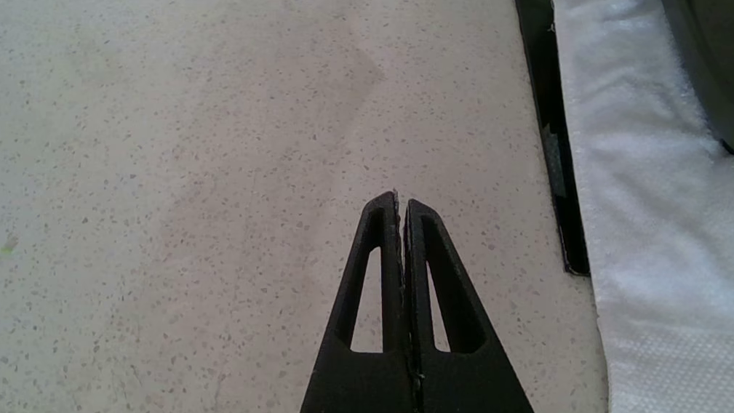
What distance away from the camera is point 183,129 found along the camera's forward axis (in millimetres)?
310

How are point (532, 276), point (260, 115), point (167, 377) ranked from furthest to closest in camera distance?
1. point (260, 115)
2. point (532, 276)
3. point (167, 377)

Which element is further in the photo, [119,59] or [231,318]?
[119,59]

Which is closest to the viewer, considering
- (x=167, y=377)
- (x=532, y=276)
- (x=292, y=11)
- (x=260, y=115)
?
(x=167, y=377)

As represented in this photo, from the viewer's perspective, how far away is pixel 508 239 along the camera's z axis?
28.3 cm

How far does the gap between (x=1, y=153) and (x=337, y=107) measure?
21.8cm

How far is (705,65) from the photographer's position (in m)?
0.29

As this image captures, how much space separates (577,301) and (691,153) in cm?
13.7

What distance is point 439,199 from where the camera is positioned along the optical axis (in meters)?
0.29

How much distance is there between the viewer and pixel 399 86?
0.34 m

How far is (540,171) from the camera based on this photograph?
0.31 meters

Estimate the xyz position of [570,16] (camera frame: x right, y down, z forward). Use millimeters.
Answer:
(160, -150, 386)

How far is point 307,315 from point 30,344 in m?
0.14

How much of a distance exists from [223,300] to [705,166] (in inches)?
12.22

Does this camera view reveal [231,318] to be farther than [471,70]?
No

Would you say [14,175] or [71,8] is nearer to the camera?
[14,175]

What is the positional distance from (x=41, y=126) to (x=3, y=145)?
0.03 meters

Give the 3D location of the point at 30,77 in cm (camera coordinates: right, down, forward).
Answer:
(-23.8, -9.1, 32.8)

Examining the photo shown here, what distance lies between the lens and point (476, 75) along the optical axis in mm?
353

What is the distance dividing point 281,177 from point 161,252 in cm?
8.3

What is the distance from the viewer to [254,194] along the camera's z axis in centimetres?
28.7

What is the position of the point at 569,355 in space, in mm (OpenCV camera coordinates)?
(107, 79, 251)

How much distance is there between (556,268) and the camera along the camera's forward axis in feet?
0.91
